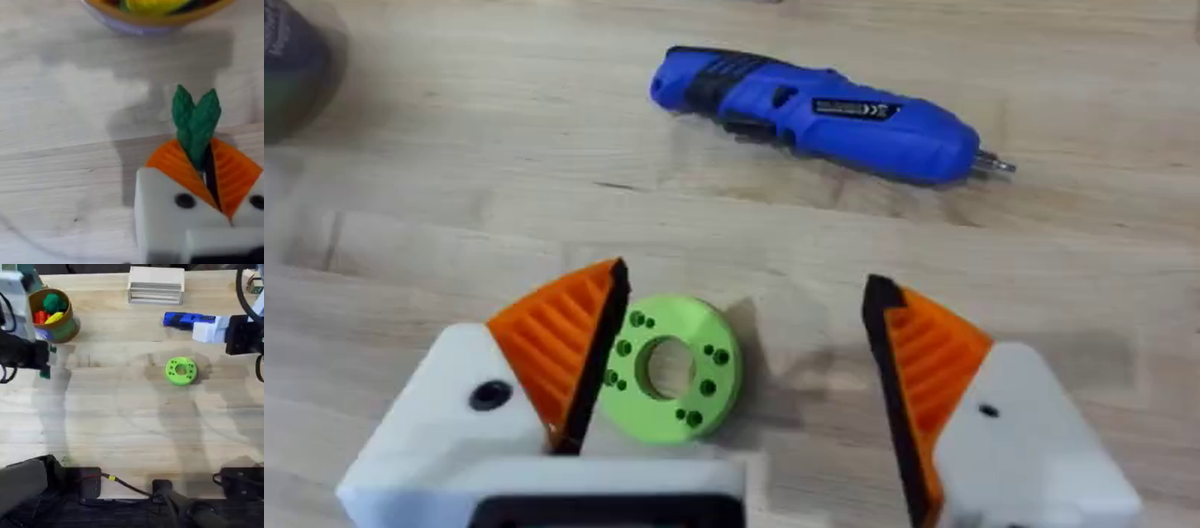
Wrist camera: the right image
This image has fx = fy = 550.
Question: The spot at <471, 285> or the spot at <781, 117>: which one is farther away from the camera?
Answer: spot at <471, 285>

Question: Let me know the depth of the green disc @ <667, 368>. Report lengths in centimetres. Digits only.
Answer: 34.1

Question: Roughly how far is the green disc @ <667, 368> from the spot at <781, 117> in the actual scene? Report lengths in centimetres. Digits only.
Answer: 16.9

Question: how far away is the spot at <471, 285> from the spot at <838, 61>
Report lengths in centimetres. Digits only.
Answer: 29.4

Question: What's the depth to the spot at <699, 353>? Report lengths in centimetres. Digits only.
Answer: 32.1

Question: how far the spot at <699, 353> from the spot at <745, 154>
Report lengths in centimetres. Digits only.
Answer: 13.5

